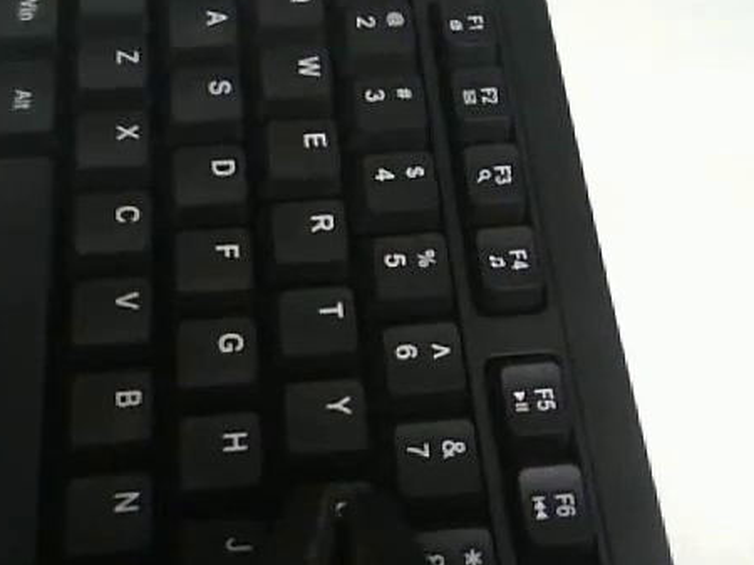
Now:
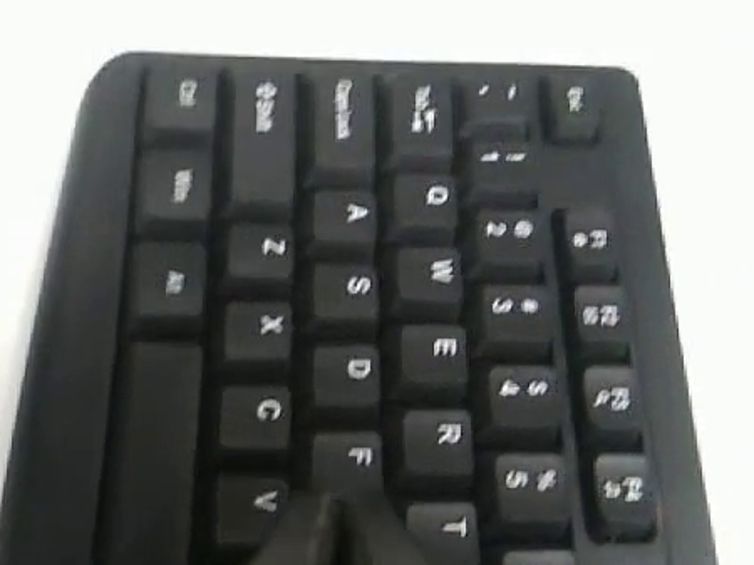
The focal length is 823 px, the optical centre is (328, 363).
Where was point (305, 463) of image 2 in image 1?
[169, 266]
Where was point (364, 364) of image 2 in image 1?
[228, 164]
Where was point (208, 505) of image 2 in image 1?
[66, 314]
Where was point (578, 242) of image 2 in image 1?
[453, 28]
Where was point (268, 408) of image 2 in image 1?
[127, 212]
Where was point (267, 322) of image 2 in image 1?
[122, 130]
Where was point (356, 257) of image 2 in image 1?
[215, 61]
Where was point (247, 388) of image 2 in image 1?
[102, 194]
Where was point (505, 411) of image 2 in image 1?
[378, 198]
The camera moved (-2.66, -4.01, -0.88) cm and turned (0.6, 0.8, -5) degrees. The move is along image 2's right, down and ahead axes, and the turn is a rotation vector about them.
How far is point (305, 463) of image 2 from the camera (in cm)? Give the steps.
Match in image 1: (169, 266)
Lens distortion: small
Corrected for the turn = (169, 266) rotated by (-0.6, -0.8, 5) degrees = (166, 260)
Parallax in y = 260 − 463 = -203 px
Pixels from centre = 260 − 363 = -103 px
Depth = (focal length × move down − pixels from centre × move ahead) / parallax = (823 × (-4.01) − (-103) × (-0.88)) / (-203) = (-3300.23 − 90.64) / (-203) = -3390.87 / (-203) = 16.7 cm
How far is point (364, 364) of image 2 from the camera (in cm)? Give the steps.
Match in image 1: (228, 164)
Lens distortion: small
Corrected for the turn = (228, 164) rotated by (-0.6, -0.8, 5) degrees = (234, 164)
Parallax in y = 164 − 364 = -200 px
Pixels from centre = 164 − 363 = -199 px
Depth = (focal length × move down − pixels from centre × move ahead) / parallax = (823 × (-4.01) − (-199) × (-0.88)) / (-200) = (-3300.23 − 175.12) / (-200) = -3475.35 / (-200) = 17.4 cm
